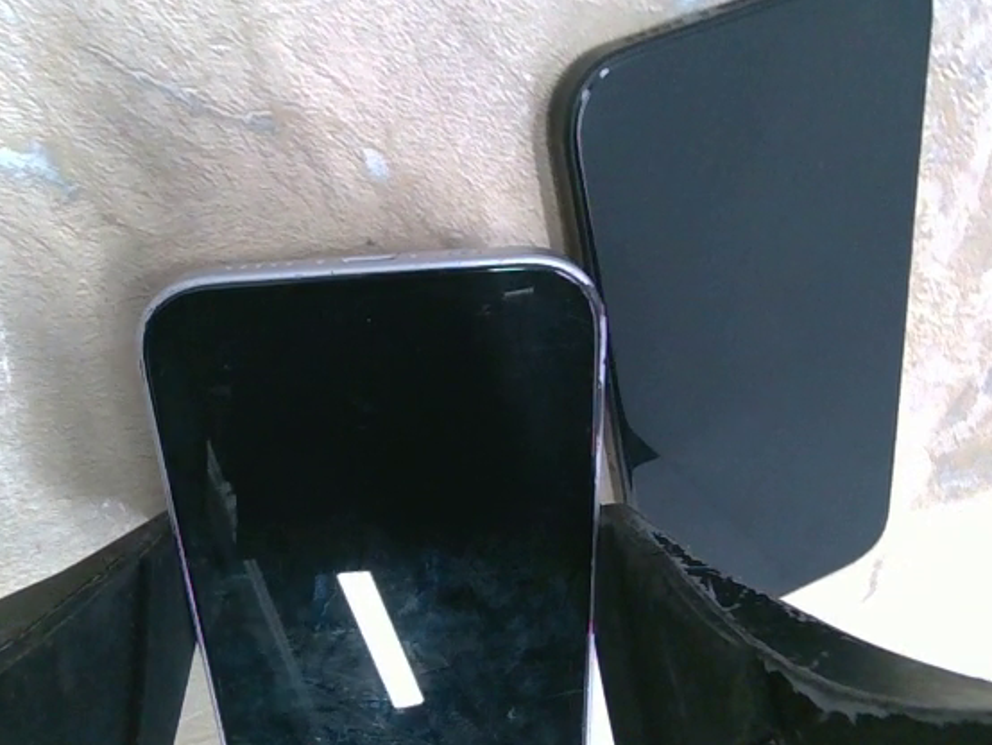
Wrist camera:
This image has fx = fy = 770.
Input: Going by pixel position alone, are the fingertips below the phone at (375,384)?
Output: Yes
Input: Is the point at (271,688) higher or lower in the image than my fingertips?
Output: Lower
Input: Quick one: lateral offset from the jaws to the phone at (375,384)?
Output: Left 3 millimeters
